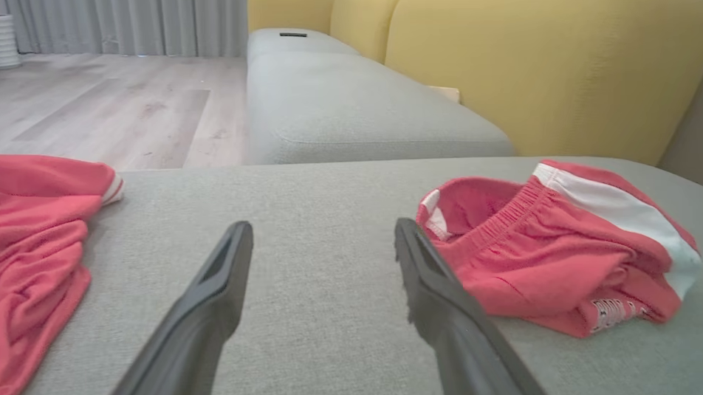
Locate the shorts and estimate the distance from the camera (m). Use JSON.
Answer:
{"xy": [557, 258], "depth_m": 0.276}

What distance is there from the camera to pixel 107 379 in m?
0.196

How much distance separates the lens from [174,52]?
132.44 inches

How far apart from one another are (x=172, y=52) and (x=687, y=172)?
3.800 m

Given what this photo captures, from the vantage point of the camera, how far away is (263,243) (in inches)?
12.36

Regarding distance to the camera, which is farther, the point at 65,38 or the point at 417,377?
the point at 65,38

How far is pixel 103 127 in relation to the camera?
156.2 centimetres

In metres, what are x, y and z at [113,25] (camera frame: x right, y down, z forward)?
(-2.198, -1.599, 3.118)

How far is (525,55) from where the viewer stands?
34.05 inches

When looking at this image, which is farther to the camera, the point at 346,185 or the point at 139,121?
the point at 139,121

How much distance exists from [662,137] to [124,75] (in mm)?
2977

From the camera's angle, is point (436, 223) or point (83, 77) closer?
point (436, 223)

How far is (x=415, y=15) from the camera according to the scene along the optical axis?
1.423 meters

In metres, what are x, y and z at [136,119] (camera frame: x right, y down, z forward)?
(-1.060, -0.389, 1.694)

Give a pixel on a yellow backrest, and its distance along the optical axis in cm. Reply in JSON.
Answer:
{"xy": [550, 51], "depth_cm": 79.4}

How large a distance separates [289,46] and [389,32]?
0.466 metres

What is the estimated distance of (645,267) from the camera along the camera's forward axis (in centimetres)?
29.2

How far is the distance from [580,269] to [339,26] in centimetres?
255.0

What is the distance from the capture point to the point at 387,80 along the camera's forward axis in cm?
111.8
